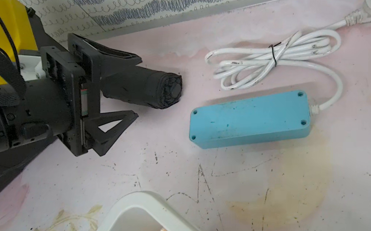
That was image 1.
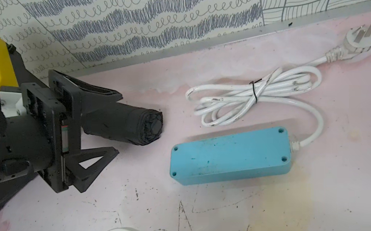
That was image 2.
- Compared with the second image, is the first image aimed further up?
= no
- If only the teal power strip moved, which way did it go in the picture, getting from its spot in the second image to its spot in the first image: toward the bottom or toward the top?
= toward the top
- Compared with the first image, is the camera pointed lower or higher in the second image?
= higher
